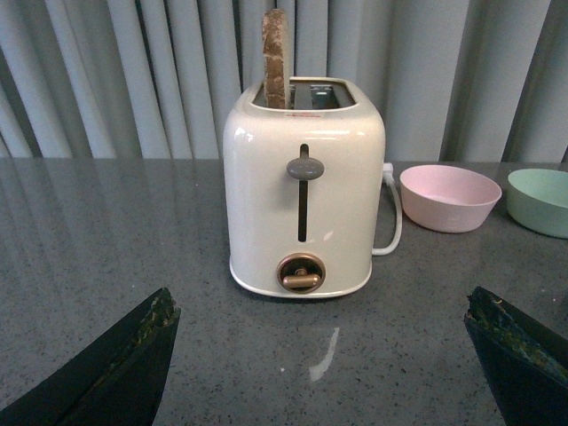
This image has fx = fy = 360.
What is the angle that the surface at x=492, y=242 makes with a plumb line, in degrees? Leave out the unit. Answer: 90
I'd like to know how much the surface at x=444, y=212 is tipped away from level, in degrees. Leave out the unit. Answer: 77
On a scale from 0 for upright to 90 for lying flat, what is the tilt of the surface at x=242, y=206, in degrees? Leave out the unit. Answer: 2
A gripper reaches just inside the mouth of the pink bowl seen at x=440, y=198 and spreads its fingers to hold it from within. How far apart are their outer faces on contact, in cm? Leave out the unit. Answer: 10.9
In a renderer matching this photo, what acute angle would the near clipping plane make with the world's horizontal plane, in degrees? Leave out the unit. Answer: 61
